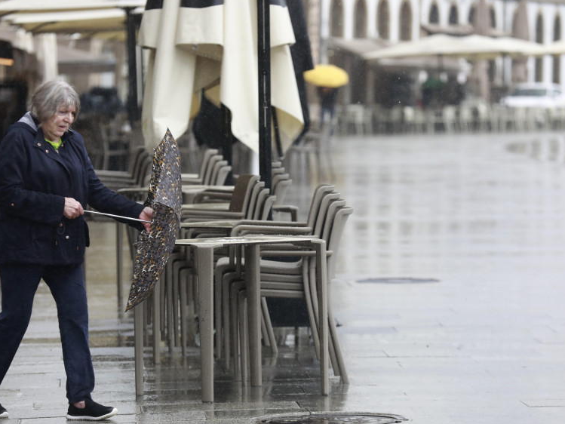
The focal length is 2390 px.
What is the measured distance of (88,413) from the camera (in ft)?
34.9

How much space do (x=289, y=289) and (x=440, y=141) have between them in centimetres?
5740

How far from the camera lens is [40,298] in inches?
688

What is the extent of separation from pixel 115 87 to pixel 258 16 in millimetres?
56315

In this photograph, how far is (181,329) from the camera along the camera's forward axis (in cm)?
1327

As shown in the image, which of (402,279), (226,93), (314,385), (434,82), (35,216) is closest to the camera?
(35,216)

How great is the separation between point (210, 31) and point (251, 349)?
326 cm

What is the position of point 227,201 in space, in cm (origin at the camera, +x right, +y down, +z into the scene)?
(-38, -8, 1655)

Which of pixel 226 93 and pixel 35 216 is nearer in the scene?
pixel 35 216

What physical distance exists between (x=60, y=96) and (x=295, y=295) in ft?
7.37

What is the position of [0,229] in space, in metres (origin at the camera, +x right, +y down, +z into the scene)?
(-1.23, 0.08, 10.39)

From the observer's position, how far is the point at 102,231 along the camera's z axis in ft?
84.3

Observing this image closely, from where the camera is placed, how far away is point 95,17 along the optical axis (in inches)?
1160

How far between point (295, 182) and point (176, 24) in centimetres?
2327

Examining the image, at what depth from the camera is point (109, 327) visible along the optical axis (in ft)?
49.5

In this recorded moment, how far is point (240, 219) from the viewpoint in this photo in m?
13.9

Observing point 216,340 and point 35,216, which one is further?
point 216,340

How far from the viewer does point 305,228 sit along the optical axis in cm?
1221

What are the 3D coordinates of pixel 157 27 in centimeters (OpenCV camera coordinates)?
(-79, -116, 1504)

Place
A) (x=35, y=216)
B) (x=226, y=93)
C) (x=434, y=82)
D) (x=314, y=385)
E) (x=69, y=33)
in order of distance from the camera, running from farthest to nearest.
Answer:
(x=434, y=82), (x=69, y=33), (x=226, y=93), (x=314, y=385), (x=35, y=216)

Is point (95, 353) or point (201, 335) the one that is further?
point (95, 353)

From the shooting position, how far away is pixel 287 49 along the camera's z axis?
15125 millimetres

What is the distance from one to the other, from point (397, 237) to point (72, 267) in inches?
582
